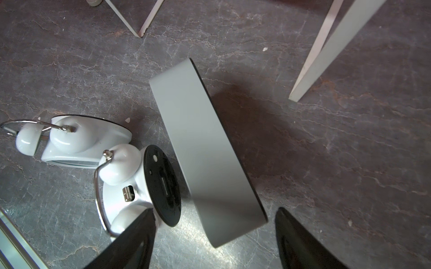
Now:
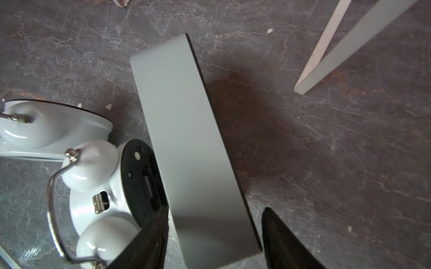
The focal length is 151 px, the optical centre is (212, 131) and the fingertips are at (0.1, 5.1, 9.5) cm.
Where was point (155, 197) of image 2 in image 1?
[170, 195]
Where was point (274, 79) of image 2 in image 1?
[271, 89]
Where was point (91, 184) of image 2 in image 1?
[121, 179]
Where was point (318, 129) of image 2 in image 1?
[313, 131]
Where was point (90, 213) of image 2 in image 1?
[120, 202]
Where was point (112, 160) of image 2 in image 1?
[137, 160]
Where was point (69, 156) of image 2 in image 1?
[106, 156]
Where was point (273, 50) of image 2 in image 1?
[269, 65]
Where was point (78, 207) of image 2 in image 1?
[110, 198]
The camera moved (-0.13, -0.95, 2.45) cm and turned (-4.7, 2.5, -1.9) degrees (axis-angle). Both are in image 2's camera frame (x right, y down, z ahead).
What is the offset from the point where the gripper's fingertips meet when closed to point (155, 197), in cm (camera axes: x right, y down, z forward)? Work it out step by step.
Match in image 1: (170, 195)
Lens distortion: small
With the camera's turn undone = (170, 195) rotated by (4.7, -2.5, 1.9) degrees = (162, 180)
Disparity in y = 180 - 197 = -17 px
Pixels from centre = 180 - 131 = 49 px
Depth = (focal length * move down - pixels from centre * move ahead) / disparity = (151 * (-0.95) - 49 * 2.45) / (-17) = (-143.45 - 120.05) / (-17) = -263.5 / (-17) = 15.5 cm
Right of the camera ~ -5.9 cm
Down from the camera ~ 6.3 cm
From the fingertips = (right, down, depth) - fingertips = (-5.9, 6.3, 15.5) - (0.1, 5.1, 9.5) = (-6.0, 1.2, 6.0) cm
If I closed now, would that point be between the fingertips? no
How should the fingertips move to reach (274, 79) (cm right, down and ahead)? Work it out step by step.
Match in image 1: (271, 89)
Lens distortion: small
With the camera's turn undone = (271, 89) rotated by (4.7, -2.5, 1.9) degrees = (267, 78)
Disparity in x = 267 - 274 = -7 px, too small to triangulate
Depth ~ 19.0 cm
Right of the camera ~ 7.7 cm
Down from the camera ~ -6.2 cm
From the fingertips = (right, down, depth) - fingertips = (7.7, -6.2, 19.0) - (0.1, 5.1, 9.5) = (7.6, -11.3, 9.5) cm
If I closed now, would that point be between the fingertips? no
